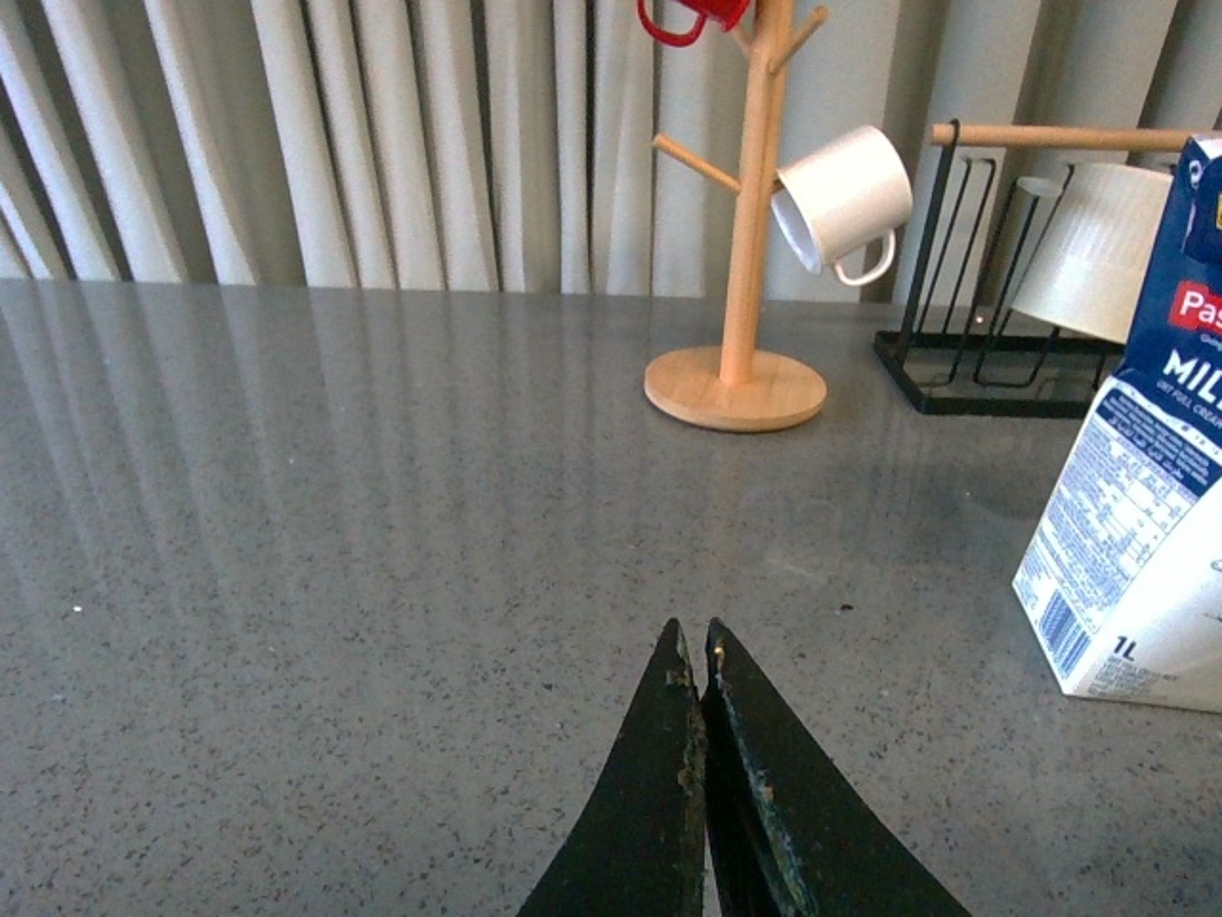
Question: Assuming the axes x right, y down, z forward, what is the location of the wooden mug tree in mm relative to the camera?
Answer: (84, -58, 530)

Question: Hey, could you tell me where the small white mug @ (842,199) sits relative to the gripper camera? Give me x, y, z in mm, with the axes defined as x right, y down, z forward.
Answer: (139, -163, 457)

